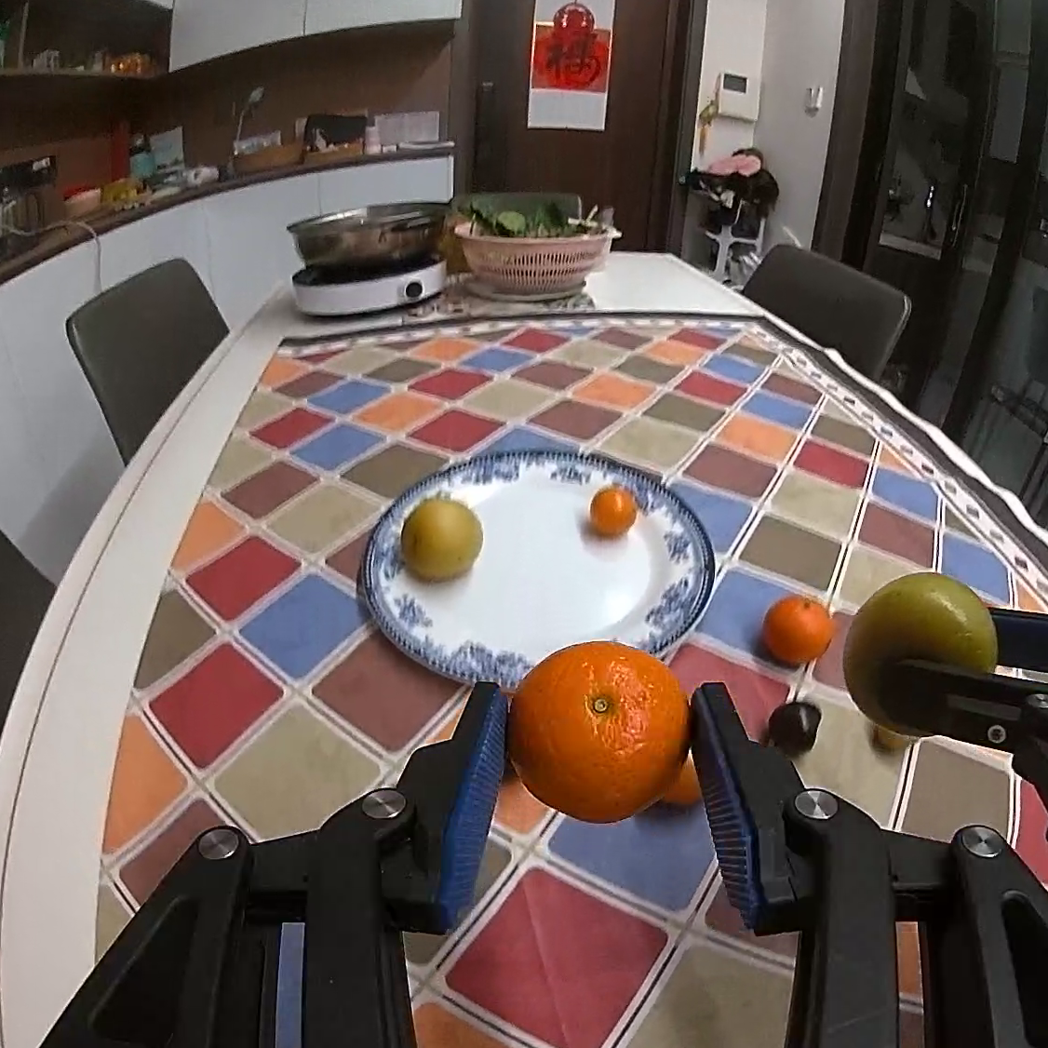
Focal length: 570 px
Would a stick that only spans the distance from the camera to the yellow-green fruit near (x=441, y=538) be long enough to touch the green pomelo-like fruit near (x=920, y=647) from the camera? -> yes
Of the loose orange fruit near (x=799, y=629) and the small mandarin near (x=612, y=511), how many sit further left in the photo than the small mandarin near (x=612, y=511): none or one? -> none
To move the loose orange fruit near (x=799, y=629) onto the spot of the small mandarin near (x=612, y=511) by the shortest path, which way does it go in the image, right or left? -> left
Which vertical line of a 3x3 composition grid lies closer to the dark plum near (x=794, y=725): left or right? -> right
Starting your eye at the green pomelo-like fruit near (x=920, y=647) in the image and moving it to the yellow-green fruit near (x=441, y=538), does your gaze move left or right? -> left
